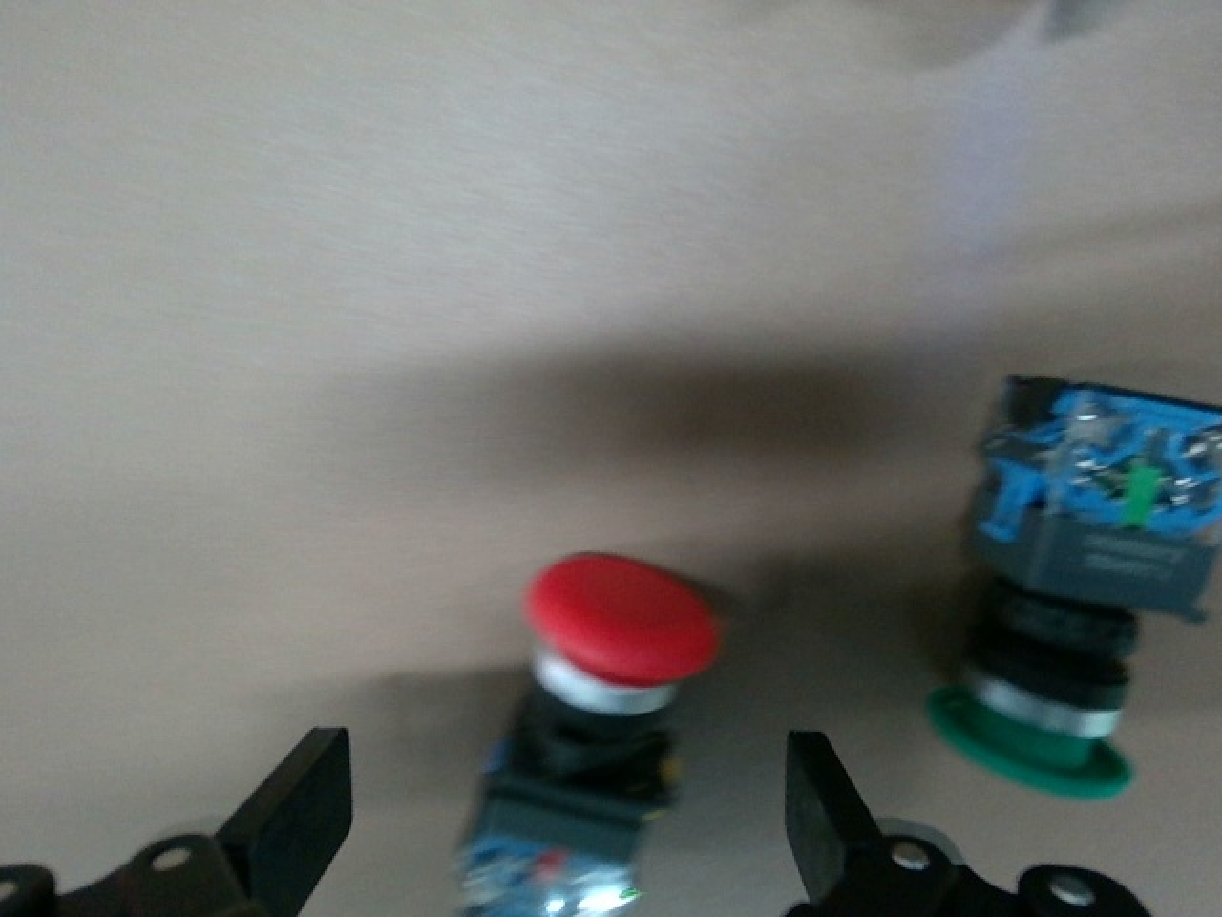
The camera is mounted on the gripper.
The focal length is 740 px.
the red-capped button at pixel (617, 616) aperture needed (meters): 0.040
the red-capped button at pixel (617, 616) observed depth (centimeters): 14.9
